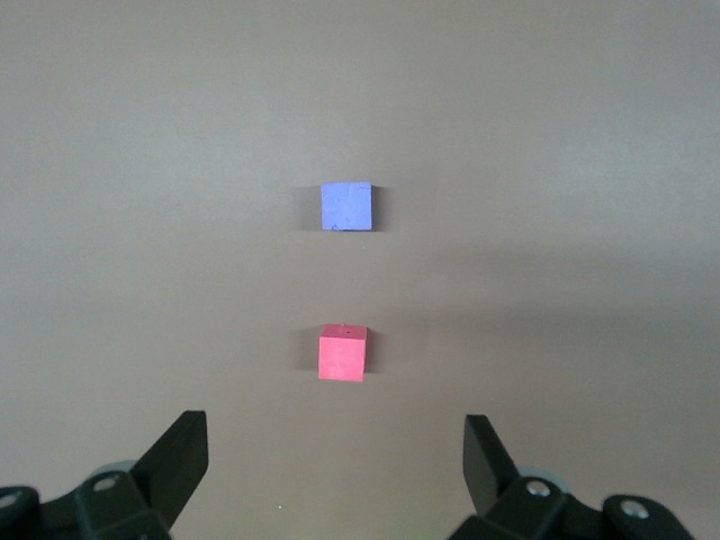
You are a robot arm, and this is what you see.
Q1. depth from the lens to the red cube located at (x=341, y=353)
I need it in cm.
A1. 57.8

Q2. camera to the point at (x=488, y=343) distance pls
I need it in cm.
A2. 62.5

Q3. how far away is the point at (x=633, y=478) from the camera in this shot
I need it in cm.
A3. 64.9

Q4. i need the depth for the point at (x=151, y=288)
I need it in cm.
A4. 63.5

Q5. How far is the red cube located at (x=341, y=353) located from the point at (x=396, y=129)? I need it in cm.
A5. 30.8

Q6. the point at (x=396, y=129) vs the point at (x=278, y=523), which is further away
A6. point at (x=278, y=523)

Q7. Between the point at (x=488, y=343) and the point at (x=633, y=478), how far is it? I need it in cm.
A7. 30.8

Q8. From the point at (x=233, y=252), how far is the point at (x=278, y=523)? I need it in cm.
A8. 43.7

